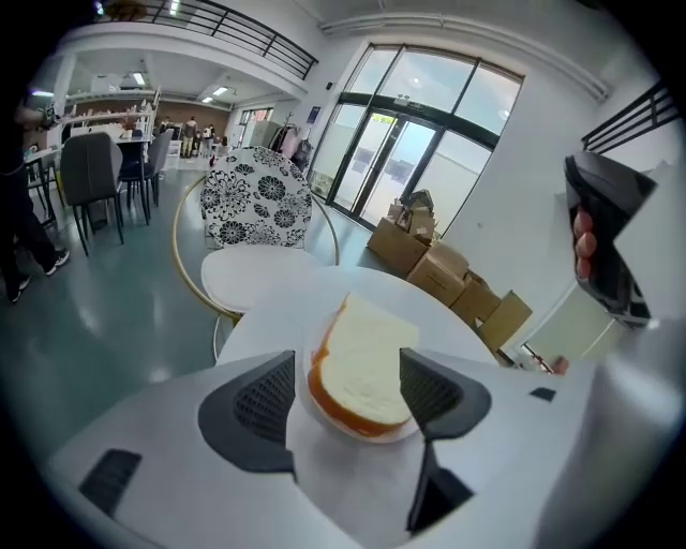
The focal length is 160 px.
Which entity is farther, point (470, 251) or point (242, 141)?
point (242, 141)

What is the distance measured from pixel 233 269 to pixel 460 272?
2172mm

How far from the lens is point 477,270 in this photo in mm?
2181

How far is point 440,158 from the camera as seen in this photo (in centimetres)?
229.3

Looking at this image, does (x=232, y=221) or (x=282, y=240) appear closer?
(x=232, y=221)

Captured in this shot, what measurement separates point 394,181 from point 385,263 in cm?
172.8

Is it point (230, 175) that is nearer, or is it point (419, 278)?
point (230, 175)

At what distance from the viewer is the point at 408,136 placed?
2.427m

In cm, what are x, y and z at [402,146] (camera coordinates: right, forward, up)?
(110.2, 255.2, 243.5)

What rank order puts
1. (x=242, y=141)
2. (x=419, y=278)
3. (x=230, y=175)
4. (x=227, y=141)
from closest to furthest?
1. (x=230, y=175)
2. (x=419, y=278)
3. (x=227, y=141)
4. (x=242, y=141)

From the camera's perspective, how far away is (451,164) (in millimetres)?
2222

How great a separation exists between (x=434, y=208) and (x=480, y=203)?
80.3cm

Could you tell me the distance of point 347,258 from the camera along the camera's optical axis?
7.317ft

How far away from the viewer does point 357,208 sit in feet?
11.129

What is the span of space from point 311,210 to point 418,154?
10.054ft

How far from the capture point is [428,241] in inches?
82.04

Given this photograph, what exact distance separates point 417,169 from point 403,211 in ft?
3.631

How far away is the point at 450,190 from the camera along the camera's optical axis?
236.3cm

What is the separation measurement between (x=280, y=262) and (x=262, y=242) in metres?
0.120

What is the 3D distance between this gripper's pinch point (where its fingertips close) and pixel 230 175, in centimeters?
57.5

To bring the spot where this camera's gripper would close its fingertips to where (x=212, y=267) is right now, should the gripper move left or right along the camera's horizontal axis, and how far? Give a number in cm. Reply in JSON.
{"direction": "left", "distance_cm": 37.3}

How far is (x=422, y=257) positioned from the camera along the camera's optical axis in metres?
1.905

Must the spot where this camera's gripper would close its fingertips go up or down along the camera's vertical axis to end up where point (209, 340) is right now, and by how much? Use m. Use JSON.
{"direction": "down", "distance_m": 0.320}

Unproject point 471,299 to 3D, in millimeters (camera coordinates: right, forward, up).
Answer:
(1435, 1564, -307)

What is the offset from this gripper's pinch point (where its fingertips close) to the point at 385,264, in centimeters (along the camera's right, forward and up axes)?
(59.4, 227.0, 18.1)

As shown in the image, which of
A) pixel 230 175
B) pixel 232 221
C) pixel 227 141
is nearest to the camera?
pixel 230 175

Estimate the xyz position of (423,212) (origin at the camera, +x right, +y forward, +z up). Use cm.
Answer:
(113.4, 212.3, 86.6)
